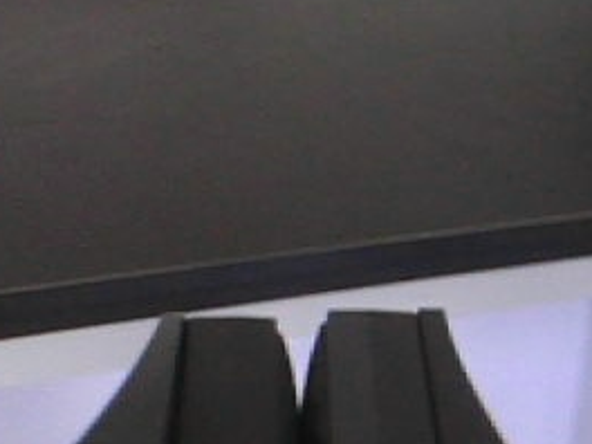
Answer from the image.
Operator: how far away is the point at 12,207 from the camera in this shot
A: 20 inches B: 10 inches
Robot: A
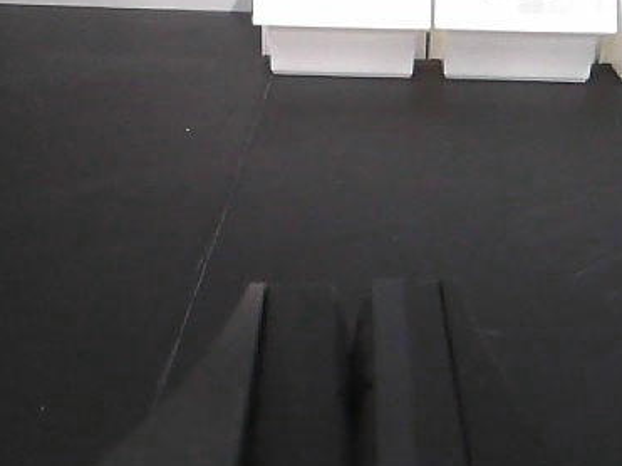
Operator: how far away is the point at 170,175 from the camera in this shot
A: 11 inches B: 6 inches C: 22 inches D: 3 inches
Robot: C
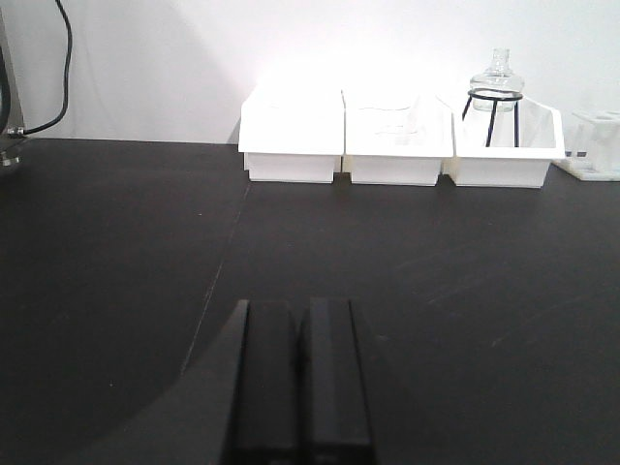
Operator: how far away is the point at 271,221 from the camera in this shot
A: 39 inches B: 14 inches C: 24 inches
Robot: C
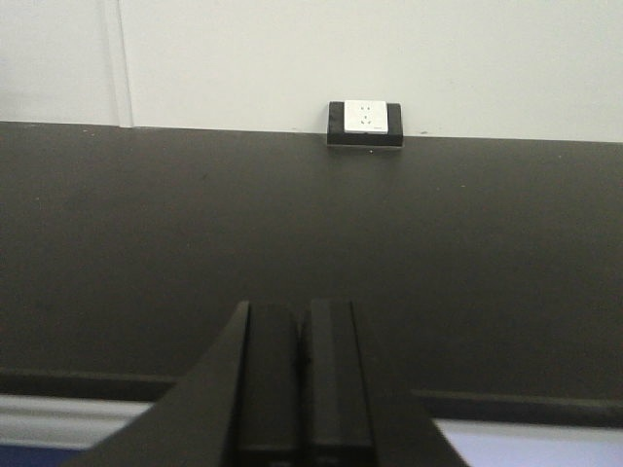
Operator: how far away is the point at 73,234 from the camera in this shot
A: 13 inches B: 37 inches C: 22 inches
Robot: C
